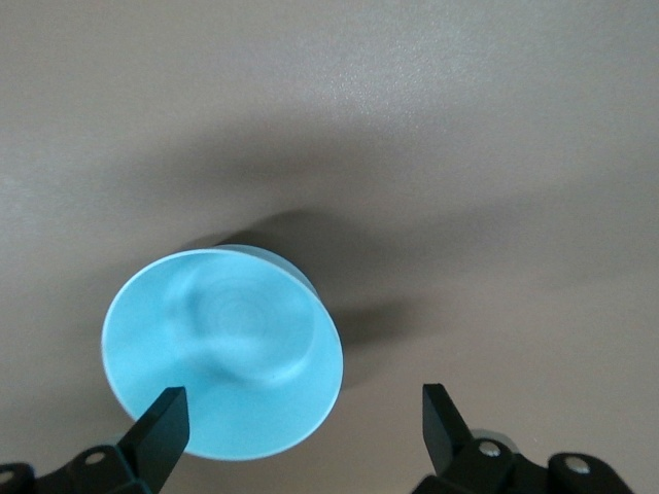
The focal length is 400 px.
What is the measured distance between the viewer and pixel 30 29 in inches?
7.72

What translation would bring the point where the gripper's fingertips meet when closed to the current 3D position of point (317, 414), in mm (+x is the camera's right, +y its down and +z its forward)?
(3, 27, 45)

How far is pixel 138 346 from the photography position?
0.22 metres

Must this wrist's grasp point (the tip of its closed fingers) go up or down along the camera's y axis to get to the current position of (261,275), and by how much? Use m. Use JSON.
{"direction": "up", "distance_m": 0.044}

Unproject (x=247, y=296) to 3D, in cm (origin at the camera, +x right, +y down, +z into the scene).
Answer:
(-5.0, 2.9, 23.7)

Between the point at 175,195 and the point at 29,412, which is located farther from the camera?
the point at 29,412

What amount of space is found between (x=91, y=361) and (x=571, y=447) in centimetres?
31.9

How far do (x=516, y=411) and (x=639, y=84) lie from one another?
19.8 centimetres

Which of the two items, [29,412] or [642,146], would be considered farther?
[29,412]

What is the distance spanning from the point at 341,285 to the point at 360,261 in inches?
0.73

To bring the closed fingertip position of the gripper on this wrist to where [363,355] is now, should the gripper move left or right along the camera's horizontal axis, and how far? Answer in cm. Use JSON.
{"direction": "right", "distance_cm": 3.1}

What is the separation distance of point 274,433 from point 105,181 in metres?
0.17

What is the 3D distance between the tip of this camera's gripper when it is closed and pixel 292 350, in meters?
0.08

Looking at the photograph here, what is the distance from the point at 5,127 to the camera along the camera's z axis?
0.21 m

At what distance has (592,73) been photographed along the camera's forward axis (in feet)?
0.64

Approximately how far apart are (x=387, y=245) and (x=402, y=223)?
0.048ft

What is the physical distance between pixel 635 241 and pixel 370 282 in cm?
14.9

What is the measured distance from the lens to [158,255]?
0.23 meters

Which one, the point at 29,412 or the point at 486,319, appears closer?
the point at 486,319

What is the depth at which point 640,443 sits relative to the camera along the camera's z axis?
0.848 ft

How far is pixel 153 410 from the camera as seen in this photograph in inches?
5.10

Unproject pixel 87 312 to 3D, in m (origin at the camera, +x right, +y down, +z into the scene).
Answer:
(-0.150, 0.039, 0.241)

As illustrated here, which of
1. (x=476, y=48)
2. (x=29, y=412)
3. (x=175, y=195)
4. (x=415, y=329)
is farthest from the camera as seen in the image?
(x=29, y=412)

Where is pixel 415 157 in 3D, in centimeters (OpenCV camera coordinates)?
(4.4, -4.8, 21.0)

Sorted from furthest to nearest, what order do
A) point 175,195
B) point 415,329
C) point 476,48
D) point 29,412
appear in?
point 29,412 → point 415,329 → point 175,195 → point 476,48

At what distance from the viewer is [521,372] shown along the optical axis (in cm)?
24.6

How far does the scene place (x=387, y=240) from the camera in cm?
22.4
